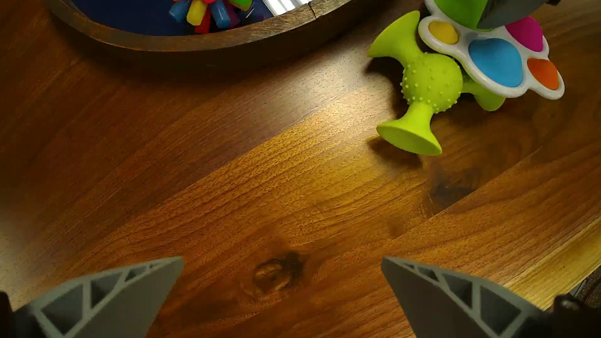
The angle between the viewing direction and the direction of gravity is 5°.
